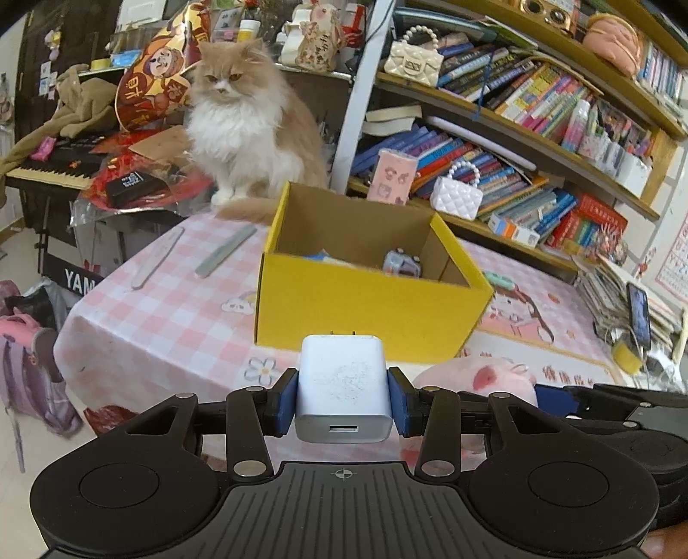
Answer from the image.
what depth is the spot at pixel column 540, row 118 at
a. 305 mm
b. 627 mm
b. 627 mm
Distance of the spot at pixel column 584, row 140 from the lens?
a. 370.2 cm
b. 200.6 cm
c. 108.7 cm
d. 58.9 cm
d. 58.9 cm
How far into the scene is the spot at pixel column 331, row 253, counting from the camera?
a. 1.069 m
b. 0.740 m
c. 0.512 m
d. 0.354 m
c. 0.512 m
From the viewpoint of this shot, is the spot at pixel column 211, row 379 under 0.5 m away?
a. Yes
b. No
a. Yes
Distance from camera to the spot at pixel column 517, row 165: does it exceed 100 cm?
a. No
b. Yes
a. No
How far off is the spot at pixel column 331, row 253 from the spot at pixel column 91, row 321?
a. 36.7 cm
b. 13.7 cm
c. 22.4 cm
a. 36.7 cm
